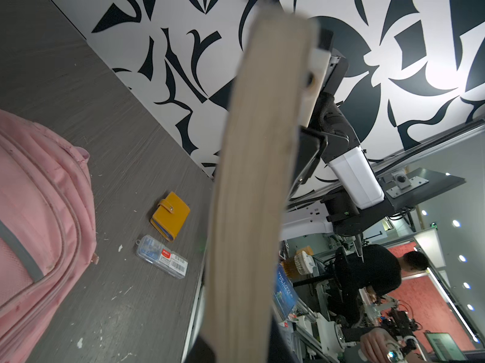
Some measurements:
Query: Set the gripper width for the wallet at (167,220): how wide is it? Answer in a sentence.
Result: I'd say 7.6 cm.
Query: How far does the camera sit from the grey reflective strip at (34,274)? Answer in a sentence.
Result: Its depth is about 23.3 cm.
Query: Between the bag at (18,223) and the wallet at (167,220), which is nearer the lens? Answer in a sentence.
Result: It looks like the bag is nearer.
